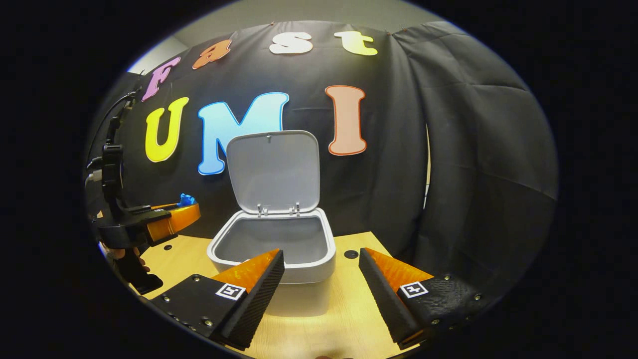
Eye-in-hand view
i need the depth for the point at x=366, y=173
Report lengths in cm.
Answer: 60.4 cm
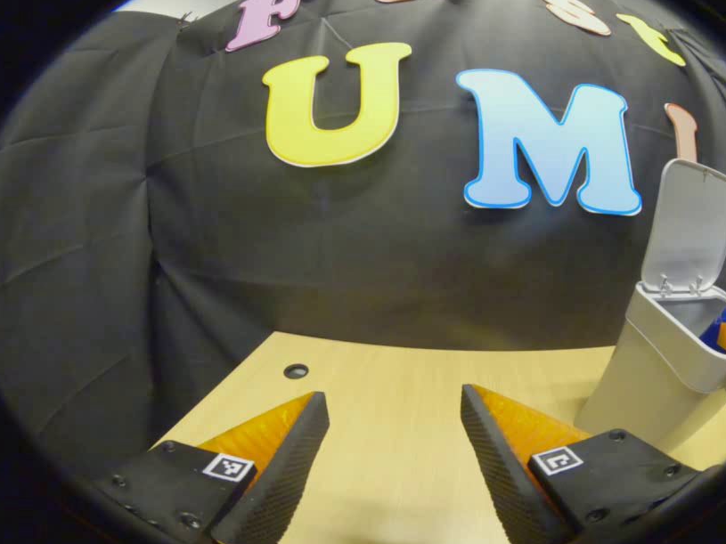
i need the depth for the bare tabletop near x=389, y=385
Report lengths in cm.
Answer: 51.8 cm
